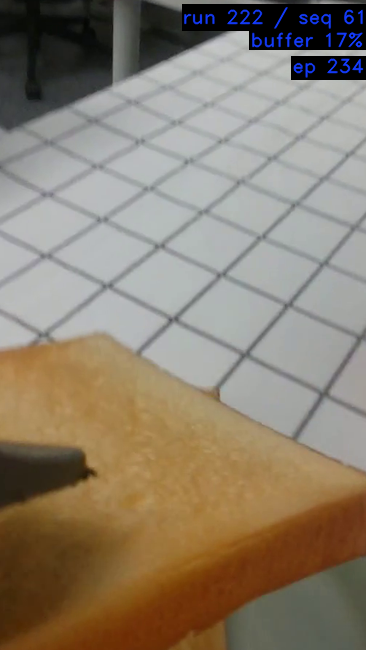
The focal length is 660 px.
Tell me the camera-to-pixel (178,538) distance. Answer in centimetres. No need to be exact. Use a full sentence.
Pixel (178,538) has a depth from the camera of 11 centimeters.
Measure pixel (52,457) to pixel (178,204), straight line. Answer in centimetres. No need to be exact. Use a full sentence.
The real-world distance between pixel (52,457) and pixel (178,204) is approximately 36 centimeters.
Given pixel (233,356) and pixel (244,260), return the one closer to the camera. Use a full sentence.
Looking at pixel (233,356) and pixel (244,260), what sits nearer the lens is pixel (233,356).
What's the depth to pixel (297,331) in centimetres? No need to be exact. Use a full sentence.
The camera is separated from pixel (297,331) by 35 centimeters.
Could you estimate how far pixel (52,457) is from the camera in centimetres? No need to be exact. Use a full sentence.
Relative to the camera, pixel (52,457) sits at a depth of 10 centimeters.
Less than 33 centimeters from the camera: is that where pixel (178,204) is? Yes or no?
No
